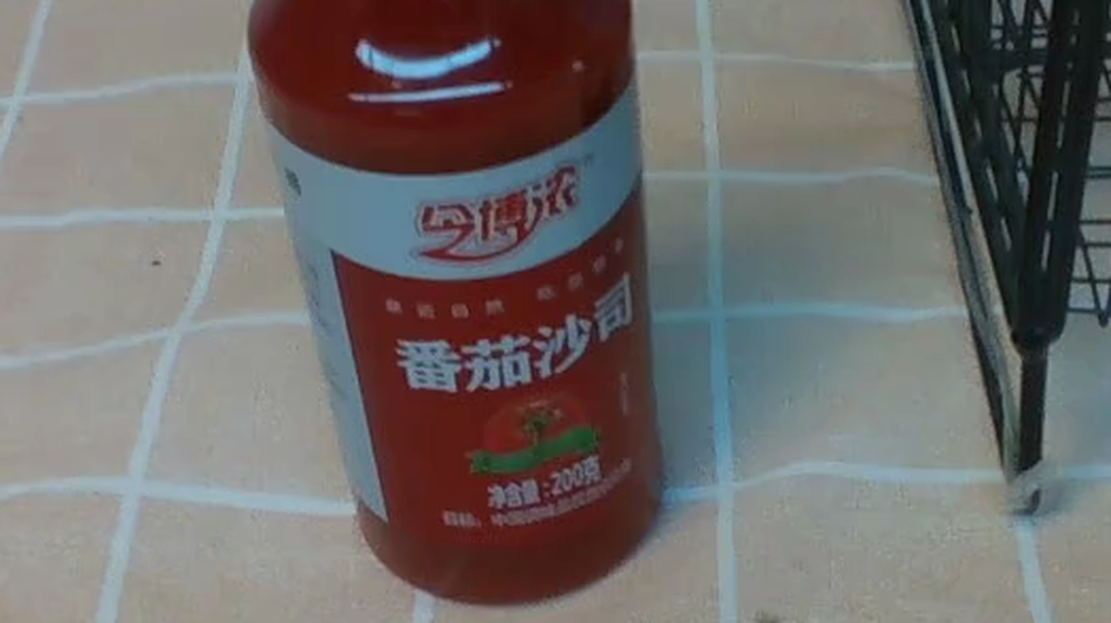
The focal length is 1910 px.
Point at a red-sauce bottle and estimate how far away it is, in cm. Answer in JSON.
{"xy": [444, 41], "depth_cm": 23.5}
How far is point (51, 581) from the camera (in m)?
0.307
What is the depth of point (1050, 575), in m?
0.306
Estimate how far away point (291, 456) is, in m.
0.327
